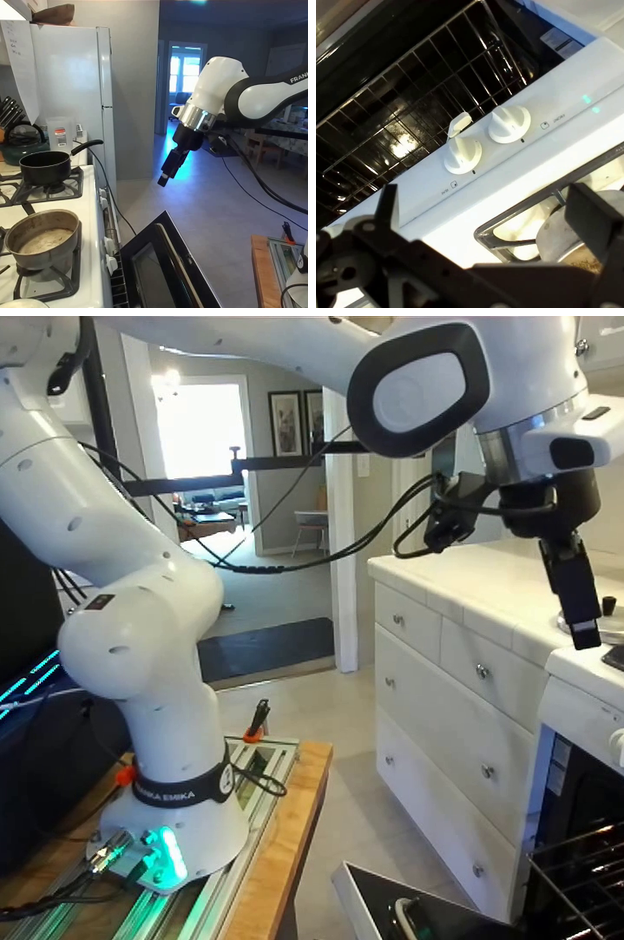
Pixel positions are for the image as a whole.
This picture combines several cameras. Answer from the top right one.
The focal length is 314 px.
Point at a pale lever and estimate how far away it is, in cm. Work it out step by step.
Pixel: (460, 123)
Endpoints: (447, 134), (469, 114)
Apparent size = √((469 − 447)² + (134 − 114)²) = 30 px
True size ≈ 4.4 cm
Distance = focal length × true size ÷ apparent size = 314 × 4.4 ÷ 30 = 46.1 cm
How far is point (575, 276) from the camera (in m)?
0.091
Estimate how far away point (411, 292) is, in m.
0.100
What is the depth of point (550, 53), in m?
0.560
